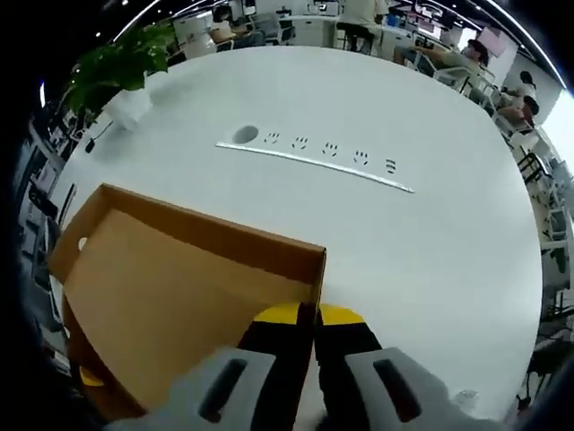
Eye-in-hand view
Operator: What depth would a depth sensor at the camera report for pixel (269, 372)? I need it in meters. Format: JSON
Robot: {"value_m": 0.049}
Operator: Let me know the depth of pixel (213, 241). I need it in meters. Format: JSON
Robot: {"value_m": 0.140}
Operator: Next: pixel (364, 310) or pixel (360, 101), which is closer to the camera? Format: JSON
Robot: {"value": "pixel (364, 310)"}
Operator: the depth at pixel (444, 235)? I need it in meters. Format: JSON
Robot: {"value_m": 0.185}
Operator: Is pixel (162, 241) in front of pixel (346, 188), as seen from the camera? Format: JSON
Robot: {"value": true}
